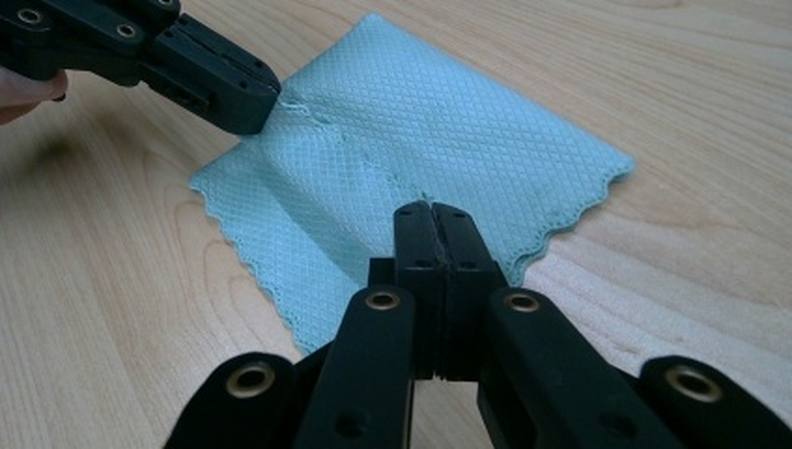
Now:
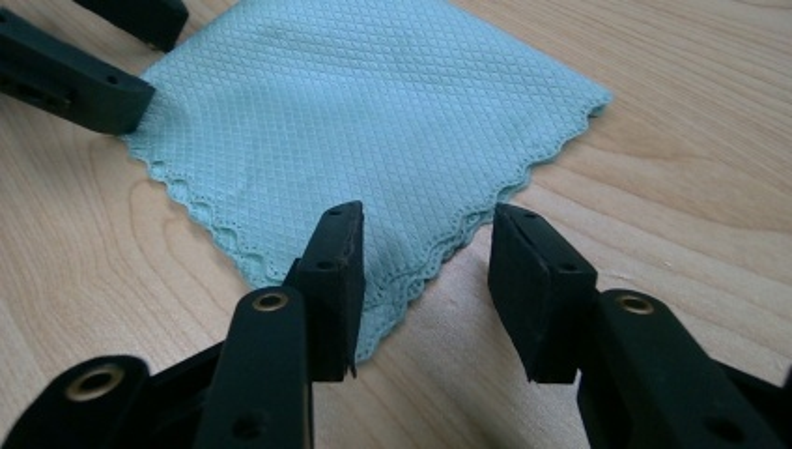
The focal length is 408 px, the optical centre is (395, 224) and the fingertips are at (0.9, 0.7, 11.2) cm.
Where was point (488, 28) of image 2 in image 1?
[515, 98]
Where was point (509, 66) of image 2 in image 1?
[533, 135]
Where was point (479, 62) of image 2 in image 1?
[505, 131]
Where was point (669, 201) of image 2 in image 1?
[688, 272]
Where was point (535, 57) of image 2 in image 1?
[558, 125]
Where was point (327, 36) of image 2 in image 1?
[369, 105]
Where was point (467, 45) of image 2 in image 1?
[495, 115]
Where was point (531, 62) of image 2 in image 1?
[554, 131]
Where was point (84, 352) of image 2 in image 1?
[168, 389]
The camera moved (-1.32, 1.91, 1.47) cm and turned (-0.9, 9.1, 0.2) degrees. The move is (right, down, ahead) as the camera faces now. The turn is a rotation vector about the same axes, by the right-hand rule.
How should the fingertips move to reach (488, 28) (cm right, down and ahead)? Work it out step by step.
Same point in image 1: (515, 98)
Lens distortion: small
With the camera's turn undone = (515, 98) rotated by (0.9, -9.1, -0.2) degrees = (447, 95)
Disparity in y = 95 − 28 = 67 px
Pixels from centre = 95 − 224 = -129 px
Depth = (focal length × move down − pixels from centre × move ahead) / disparity = (408 × 1.91 − (-129) × 1.47) / 67 = (779.28 − (-189.63)) / 67 = 968.91 / 67 = 14.5 cm
Right of the camera = (x − centre x) × depth / focal length = (488 − 395) × 14.5 / 408 = 3.3 cm
Down from the camera = (y − centre y) × depth / focal length = (28 − 224) × 14.5 / 408 = -7.0 cm
Offset = (right, down, depth) − fingertips = (3.3, -7.0, 14.5) − (0.9, 0.7, 11.2) = (2.4, -7.7, 3.3) cm
Between the fingers? no
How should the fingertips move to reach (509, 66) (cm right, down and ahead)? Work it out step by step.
Same point in image 1: (533, 135)
Lens distortion: small
With the camera's turn undone = (533, 135) rotated by (0.9, -9.1, -0.2) degrees = (464, 132)
Disparity in y = 132 − 66 = 66 px
Pixels from centre = 132 − 224 = -92 px
Depth = (focal length × move down − pixels from centre × move ahead) / disparity = (408 × 1.91 − (-92) × 1.47) / 66 = (779.28 − (-135.24)) / 66 = 914.52 / 66 = 13.9 cm
Right of the camera = (x − centre x) × depth / focal length = (509 − 395) × 13.9 / 408 = 3.9 cm
Down from the camera = (y − centre y) × depth / focal length = (66 − 224) × 13.9 / 408 = -5.4 cm
Offset = (right, down, depth) − fingertips = (3.9, -5.4, 13.9) − (0.9, 0.7, 11.2) = (3.0, -6.1, 2.7) cm
Between the fingers? no
